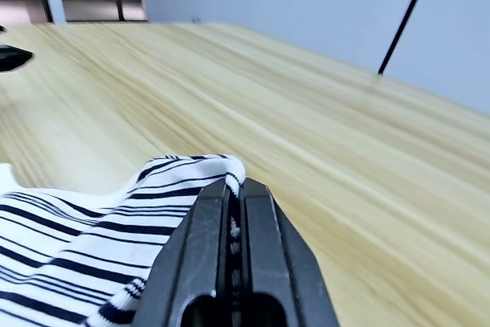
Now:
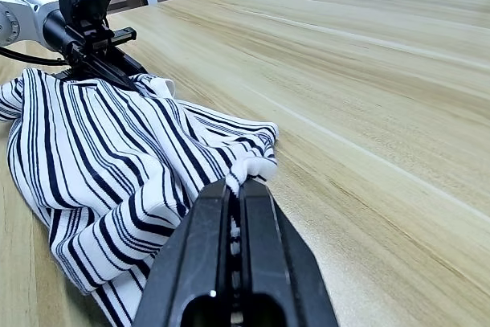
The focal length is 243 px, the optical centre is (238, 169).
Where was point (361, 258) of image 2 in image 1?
out of view
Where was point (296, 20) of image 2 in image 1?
[209, 95]
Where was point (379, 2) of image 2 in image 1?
[289, 89]
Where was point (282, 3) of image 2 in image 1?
[197, 66]
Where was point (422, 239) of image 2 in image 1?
out of view
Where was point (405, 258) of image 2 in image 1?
out of view
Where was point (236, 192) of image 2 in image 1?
on the gripper
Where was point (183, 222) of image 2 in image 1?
on the gripper
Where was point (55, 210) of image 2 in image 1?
out of view
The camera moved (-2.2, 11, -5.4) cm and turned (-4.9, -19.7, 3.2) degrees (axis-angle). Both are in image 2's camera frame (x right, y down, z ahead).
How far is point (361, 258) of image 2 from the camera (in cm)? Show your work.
Match in image 1: out of view, so can't triangulate
Depth ~ 12.5 cm
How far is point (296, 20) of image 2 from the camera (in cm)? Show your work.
Match in image 1: (209, 95)
Lens distortion: small
Without the rotation = (209, 95) rotated by (4.9, 19.7, -3.2) degrees = (289, 69)
Disparity in y = 69 - 20 = 49 px
Pixels from centre = 69 - 169 = -100 px
Depth = (focal length * move down - pixels from centre * move ahead) / disparity = (243 * 11 - (-100) * (-5.4)) / 49 = (2673 - 540) / 49 = 2133 / 49 = 43.5 cm
